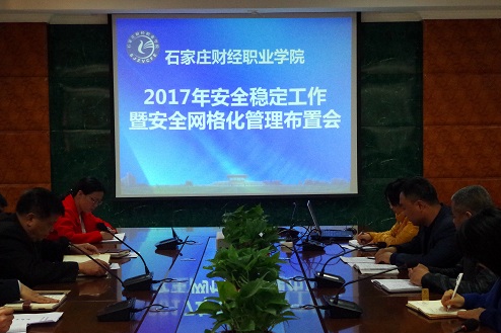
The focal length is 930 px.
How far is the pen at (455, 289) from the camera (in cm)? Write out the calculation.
Edges: (461, 272), (447, 309)
Real size across the line of sight ≈ 15.5 cm
Apparent size = √((461 − 447)² + (309 − 272)²) = 40 px
Depth = focal length × real size ÷ apparent size = 930 × 15.5 ÷ 40 = 360.4 cm
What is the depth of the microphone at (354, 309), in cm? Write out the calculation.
Edges: (330, 318), (398, 266)
Real size across the line of sight ≈ 33.8 cm
Apparent size = √((398 − 330)² + (318 − 266)²) = 86 px
Depth = focal length × real size ÷ apparent size = 930 × 33.8 ÷ 86 = 365.5 cm
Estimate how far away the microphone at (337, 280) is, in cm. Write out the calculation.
Edges: (356, 246), (321, 287)
Real size across the line of sight ≈ 25.0 cm
Apparent size = √((356 − 321)² + (287 − 246)²) = 54 px
Depth = focal length × real size ÷ apparent size = 930 × 25.0 ÷ 54 = 430.6 cm
